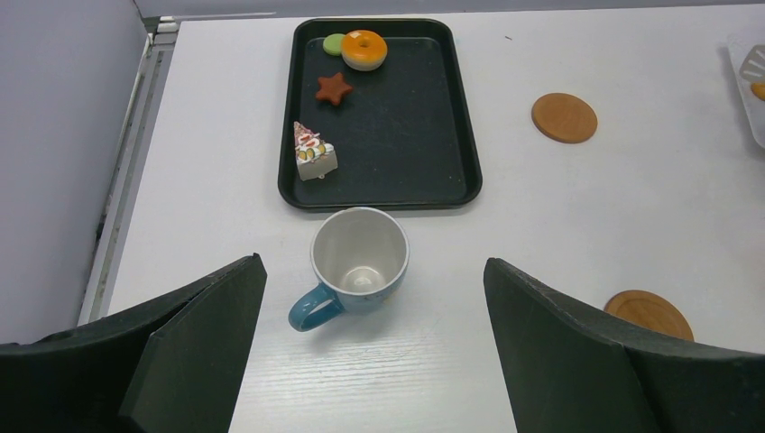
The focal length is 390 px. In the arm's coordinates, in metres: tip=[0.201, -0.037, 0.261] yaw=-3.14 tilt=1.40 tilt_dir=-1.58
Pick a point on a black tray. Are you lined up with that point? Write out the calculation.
Black tray: at (397, 128)
Going straight down, the gripper lands at: (377, 369)
Offset right in the image ~ 0.019 m
Offset up in the image ~ 0.307 m
Image right, in the arm's axes = (cos(yaw), sin(yaw)) = (cos(-3.14), sin(-3.14)) = (-1.000, -0.002)
Image up, in the arm's axes = (-sin(yaw), cos(yaw)) = (0.002, -1.000)
Move = offset right * image right + offset up * image up = 0.019 * (-1.000, -0.002) + 0.307 * (0.002, -1.000) = (-0.018, -0.307) m
New position = tip + move = (0.201, -0.037) + (-0.018, -0.307) = (0.183, -0.344) m
Length of the move = sqrt((-0.018)**2 + (-0.307)**2) = 0.308 m
Lined up (within 0.02 m)? 0.308 >= 0.02, so no
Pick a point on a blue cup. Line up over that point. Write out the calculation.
Blue cup: at (359, 245)
Going straight down, the gripper lands at: (377, 369)
Offset right in the image ~ -0.020 m
Offset up in the image ~ 0.108 m
Image right, in the arm's axes = (cos(yaw), sin(yaw)) = (cos(-3.14), sin(-3.14)) = (-1.000, -0.002)
Image up, in the arm's axes = (-sin(yaw), cos(yaw)) = (0.002, -1.000)
Move = offset right * image right + offset up * image up = -0.020 * (-1.000, -0.002) + 0.108 * (0.002, -1.000) = (0.020, -0.108) m
New position = tip + move = (0.201, -0.037) + (0.020, -0.108) = (0.221, -0.145) m
Length of the move = sqrt(0.020**2 + (-0.108)**2) = 0.110 m
Already lined up (within 0.02 m)? 0.110 >= 0.02, so no
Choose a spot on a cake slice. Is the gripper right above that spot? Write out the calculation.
Cake slice: at (314, 151)
Going straight down, the gripper lands at: (377, 369)
Offset right in the image ~ -0.079 m
Offset up in the image ~ 0.234 m
Image right, in the arm's axes = (cos(yaw), sin(yaw)) = (cos(-3.14), sin(-3.14)) = (-1.000, -0.002)
Image up, in the arm's axes = (-sin(yaw), cos(yaw)) = (0.002, -1.000)
Move = offset right * image right + offset up * image up = -0.079 * (-1.000, -0.002) + 0.234 * (0.002, -1.000) = (0.079, -0.234) m
New position = tip + move = (0.201, -0.037) + (0.079, -0.234) = (0.280, -0.271) m
Length of the move = sqrt(0.079**2 + (-0.234)**2) = 0.247 m
Lined up (within 0.02 m)? 0.247 >= 0.02, so no
